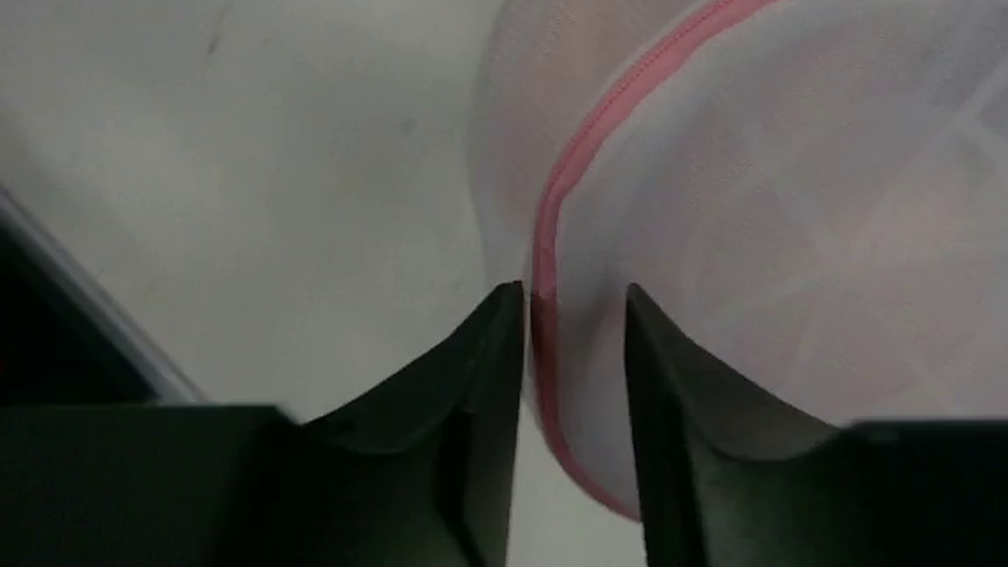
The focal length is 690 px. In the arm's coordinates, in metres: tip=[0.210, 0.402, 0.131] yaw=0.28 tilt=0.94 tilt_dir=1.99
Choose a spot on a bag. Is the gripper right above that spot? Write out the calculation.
Bag: pixel (903, 227)
Where the gripper would land: (573, 284)
Offset right in the picture ≈ 0.096 m
Offset up in the picture ≈ 0.014 m
Picture right, in the arm's axes = (cos(yaw), sin(yaw)) = (cos(0.28), sin(0.28)) = (0.961, 0.276)
Picture up, in the arm's axes = (-sin(yaw), cos(yaw)) = (-0.276, 0.961)
Move = offset right · picture right + offset up · picture up = 0.096 · (0.961, 0.276) + 0.014 · (-0.276, 0.961) = (0.088, 0.040) m
New position = tip + move = (0.210, 0.402) + (0.088, 0.040) = (0.298, 0.442) m
Length of the move = √(0.088² + 0.040²) = 0.097 m
Lined up (within 0.02 m)? 0.097 ≥ 0.02, so no
